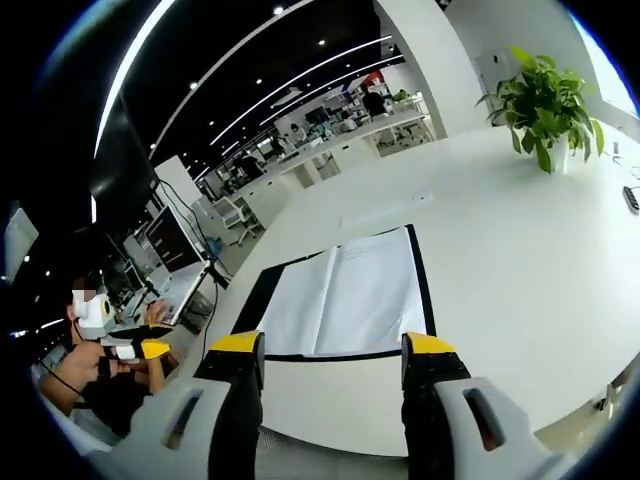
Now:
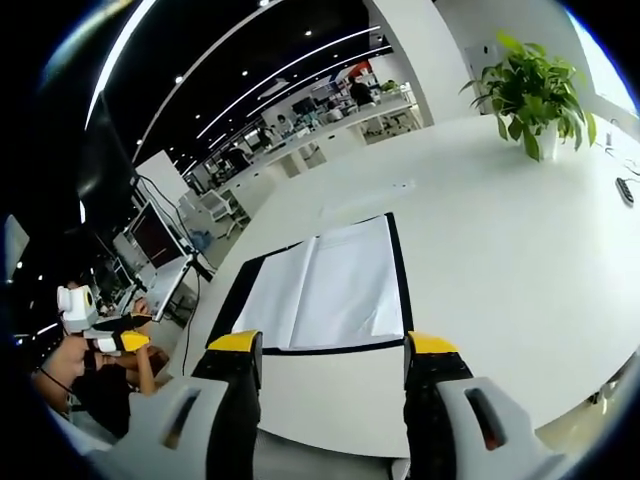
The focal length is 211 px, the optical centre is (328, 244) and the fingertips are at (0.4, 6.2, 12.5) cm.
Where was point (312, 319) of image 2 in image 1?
[337, 327]
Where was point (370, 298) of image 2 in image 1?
[394, 307]
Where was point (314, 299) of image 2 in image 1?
[338, 308]
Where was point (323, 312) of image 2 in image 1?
[348, 321]
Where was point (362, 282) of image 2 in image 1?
[386, 292]
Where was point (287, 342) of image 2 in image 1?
[311, 349]
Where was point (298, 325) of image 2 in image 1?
[323, 333]
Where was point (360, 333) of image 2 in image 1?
[385, 340]
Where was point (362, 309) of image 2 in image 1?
[387, 318]
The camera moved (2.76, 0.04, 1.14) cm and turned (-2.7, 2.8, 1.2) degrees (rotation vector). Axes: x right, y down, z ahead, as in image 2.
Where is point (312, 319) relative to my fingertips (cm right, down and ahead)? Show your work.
Match in image 1: (337, 327)
Lens distortion: too large to triangulate
Depth by eye ~ 34.5 cm
Right of the camera ~ -2.8 cm
Down from the camera ~ 12.9 cm
From the fingertips = (right, down, depth) - fingertips = (-2.8, 12.9, 34.5) - (0.4, 6.2, 12.5) = (-3.2, 6.7, 22.0) cm
Would the fingertips close on that exact spot? no
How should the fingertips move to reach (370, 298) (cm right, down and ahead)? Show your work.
Match in image 1: (394, 307)
Lens distortion: too large to triangulate
Depth by eye ~ 32.1 cm
Right of the camera ~ 6.6 cm
Down from the camera ~ 8.6 cm
From the fingertips = (right, down, depth) - fingertips = (6.6, 8.6, 32.1) - (0.4, 6.2, 12.5) = (6.2, 2.4, 19.6) cm
Would the fingertips close on that exact spot? no
